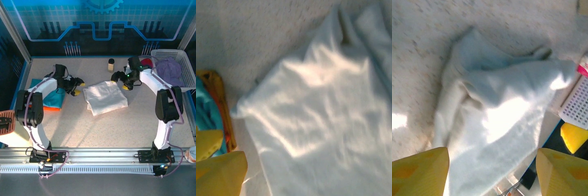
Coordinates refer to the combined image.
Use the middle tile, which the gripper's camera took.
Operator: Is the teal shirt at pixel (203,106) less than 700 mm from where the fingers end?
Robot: yep
